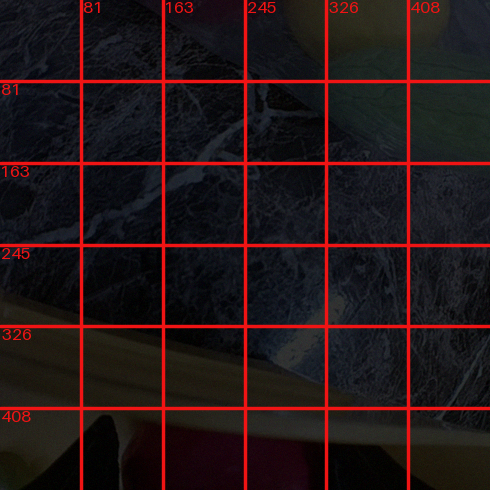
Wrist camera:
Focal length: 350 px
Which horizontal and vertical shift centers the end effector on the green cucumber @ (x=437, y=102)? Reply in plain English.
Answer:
The alignment correction needed for the green cucumber @ (x=437, y=102) in the gripper frame is 66 mm to the right and 92 mm up.
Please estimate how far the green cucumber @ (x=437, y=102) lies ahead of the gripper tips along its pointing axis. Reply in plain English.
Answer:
Depth-wise, along the approach, the green cucumber @ (x=437, y=102) lies in front of the fingers by 34 mm.
